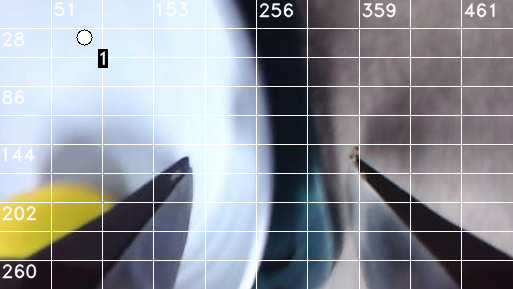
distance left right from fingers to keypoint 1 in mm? Left 70 millimeters.
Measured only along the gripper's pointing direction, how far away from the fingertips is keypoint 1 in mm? Approximately 66 millimeters.
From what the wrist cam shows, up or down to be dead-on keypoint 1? Up.
